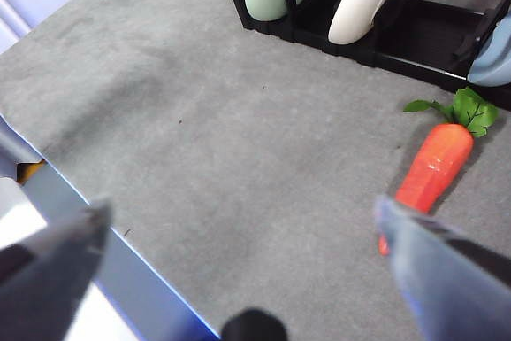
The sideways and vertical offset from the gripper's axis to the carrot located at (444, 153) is 7 inches to the right and 3 inches down.
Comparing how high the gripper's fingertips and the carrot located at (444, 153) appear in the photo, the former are lower.
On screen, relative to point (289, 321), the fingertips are higher.
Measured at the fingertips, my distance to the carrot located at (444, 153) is 12 inches.
